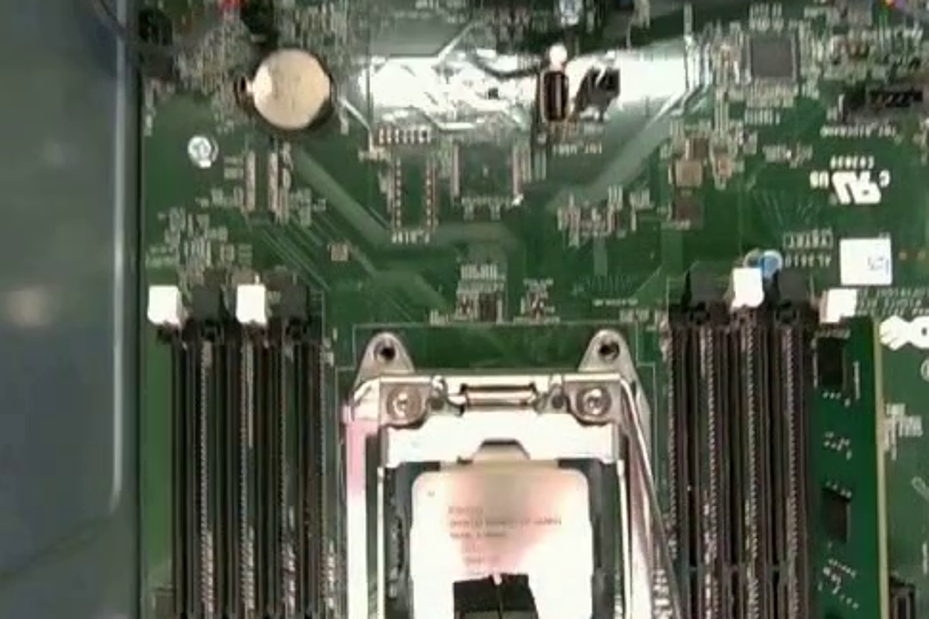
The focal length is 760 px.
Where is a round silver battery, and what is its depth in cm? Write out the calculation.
Pixel: (292, 87)
Endpoints: (262, 61), (319, 118)
Size in the image = √((319 - 262)² + (118 - 61)²) = 81 px
Physical size ≈ 2.1 cm
Depth = focal length · physical size / size in the image = 760 · 2.1 / 81 = 19.7 cm
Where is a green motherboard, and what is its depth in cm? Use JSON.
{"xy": [608, 215], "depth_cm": 19.3}
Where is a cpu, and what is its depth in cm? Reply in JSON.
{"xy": [502, 531], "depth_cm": 18.1}
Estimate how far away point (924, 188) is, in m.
0.192
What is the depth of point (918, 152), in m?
0.193
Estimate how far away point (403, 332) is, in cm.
19.2
